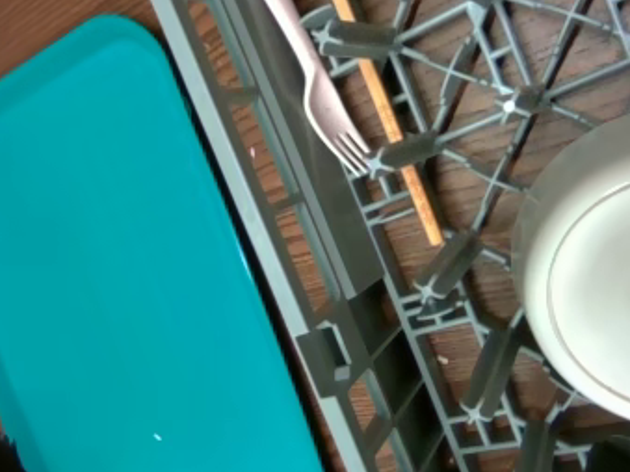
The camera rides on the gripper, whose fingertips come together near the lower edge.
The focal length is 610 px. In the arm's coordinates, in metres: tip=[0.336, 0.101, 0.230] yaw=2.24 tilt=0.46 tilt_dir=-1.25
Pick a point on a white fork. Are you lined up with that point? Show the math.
White fork: at (290, 36)
Spot straight below the gripper: (505, 202)
Offset right in the image: about -0.102 m
Offset up in the image: about 0.078 m
Image right, in the arm's axes = (cos(yaw), sin(yaw)) = (cos(2.24), sin(2.24)) = (-0.620, 0.784)
Image up, in the arm's axes = (-sin(yaw), cos(yaw)) = (-0.784, -0.620)
Move = offset right * image right + offset up * image up = -0.102 * (-0.620, 0.784) + 0.078 * (-0.784, -0.620) = (0.002, -0.128) m
New position = tip + move = (0.336, 0.101) + (0.002, -0.128) = (0.338, -0.027) m
Distance to move = sqrt(0.002^2 + (-0.128)^2) = 0.128 m
Lined up (within 0.02 m)? 0.128 >= 0.02, so no
